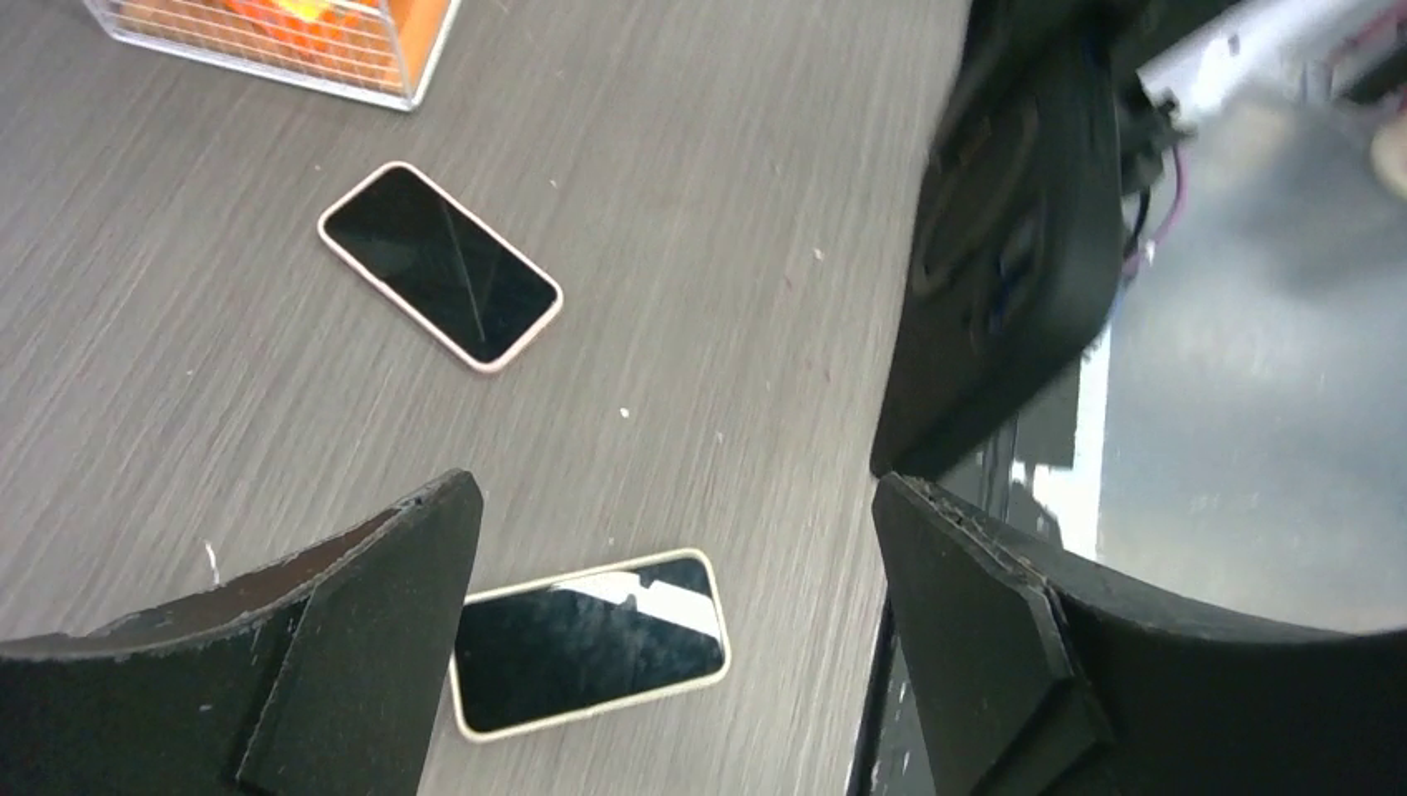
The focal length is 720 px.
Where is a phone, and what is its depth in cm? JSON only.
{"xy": [402, 232], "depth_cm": 45.7}
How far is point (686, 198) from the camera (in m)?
0.516
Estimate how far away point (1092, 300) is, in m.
0.118
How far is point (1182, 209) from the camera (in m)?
0.598
